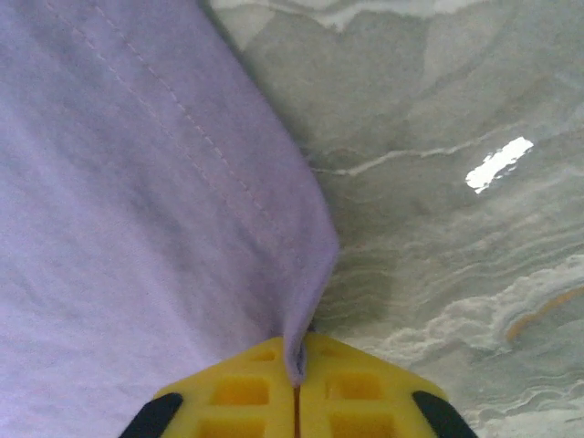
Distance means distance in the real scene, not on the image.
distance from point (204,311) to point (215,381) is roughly 1.1 inches
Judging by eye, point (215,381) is 2.7 inches from the camera.
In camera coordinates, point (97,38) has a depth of 2.8 inches.
